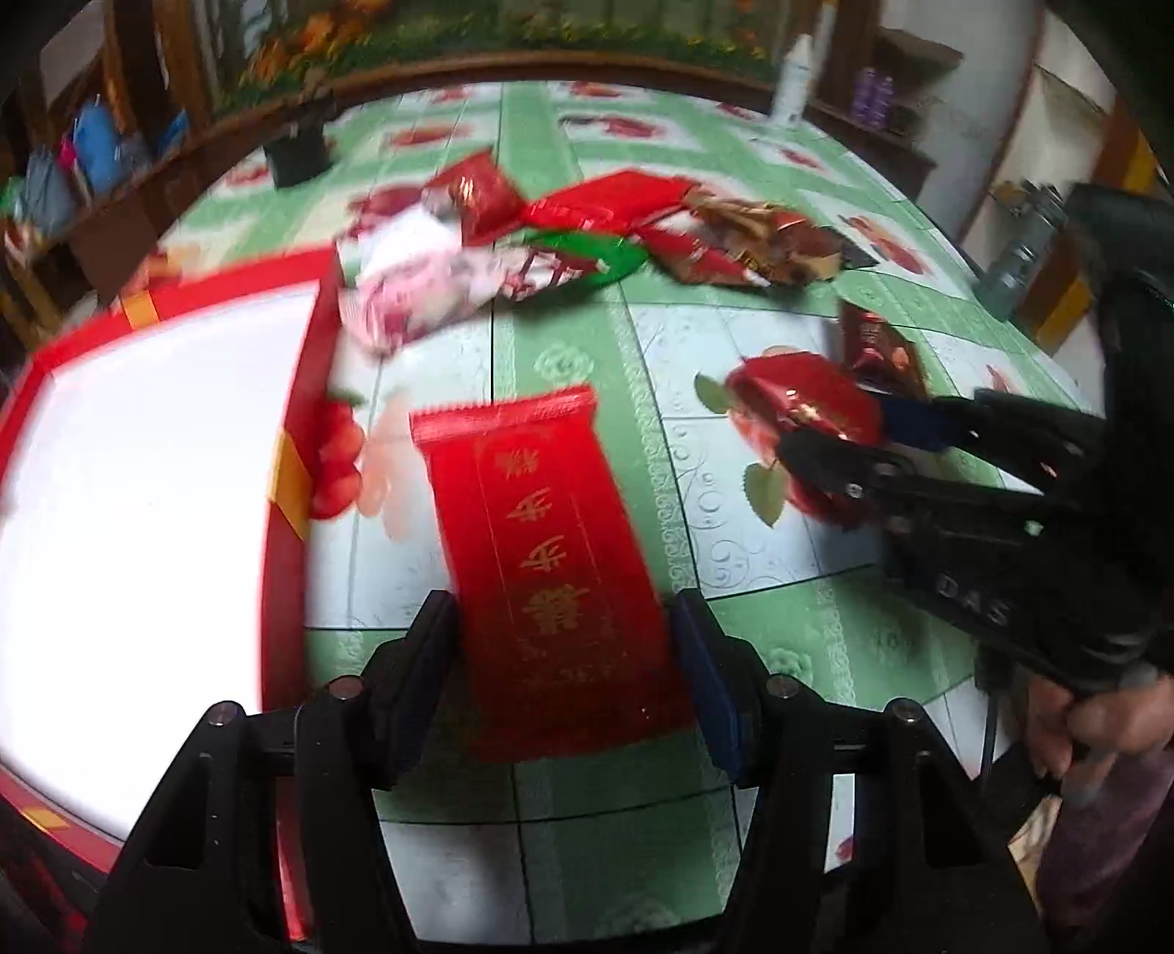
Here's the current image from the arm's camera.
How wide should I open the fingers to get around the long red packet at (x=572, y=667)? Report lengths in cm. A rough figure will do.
5 cm
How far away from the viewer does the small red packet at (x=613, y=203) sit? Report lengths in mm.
215 mm
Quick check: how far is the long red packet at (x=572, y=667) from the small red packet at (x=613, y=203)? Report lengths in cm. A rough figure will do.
23 cm
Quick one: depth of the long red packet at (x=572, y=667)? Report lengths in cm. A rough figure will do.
10 cm
